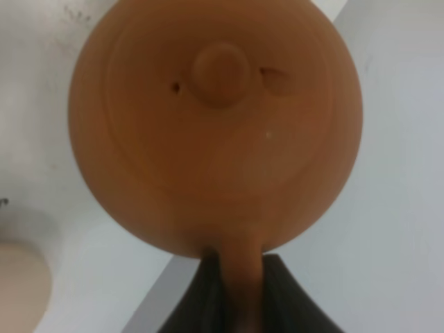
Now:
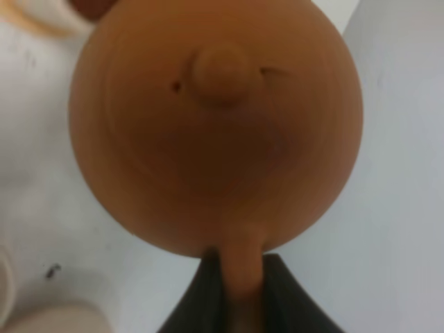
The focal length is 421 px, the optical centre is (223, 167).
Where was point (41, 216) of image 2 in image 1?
out of view
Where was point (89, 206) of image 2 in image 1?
[49, 140]
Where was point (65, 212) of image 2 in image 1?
[22, 142]
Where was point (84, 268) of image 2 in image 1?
[34, 207]
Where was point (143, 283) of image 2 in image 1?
[93, 232]
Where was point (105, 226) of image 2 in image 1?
[63, 165]
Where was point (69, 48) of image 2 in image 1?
out of view
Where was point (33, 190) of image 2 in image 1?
out of view
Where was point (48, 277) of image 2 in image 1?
out of view
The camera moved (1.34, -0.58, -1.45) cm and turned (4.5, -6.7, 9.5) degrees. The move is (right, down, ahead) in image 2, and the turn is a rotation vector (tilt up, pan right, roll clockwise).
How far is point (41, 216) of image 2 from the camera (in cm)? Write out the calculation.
In image 1: out of view, so can't triangulate
Depth ≈ 21.2 cm
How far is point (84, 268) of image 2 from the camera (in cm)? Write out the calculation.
In image 1: (34, 207)
Lens distortion: small
Without the rotation = (34, 207) rotated by (-4.5, 6.7, -9.5) degrees = (100, 264)
Disparity in x = 100 - 84 = 16 px
Pixels from centre = 100 - 223 = -123 px
Depth = (focal length · move right - pixels from centre · move ahead) / disparity = (421 · 1.34 - (-123) · (-1.45)) / 16 = (564.14 - 178.35) / 16 = 385.79 / 16 = 24.1 cm
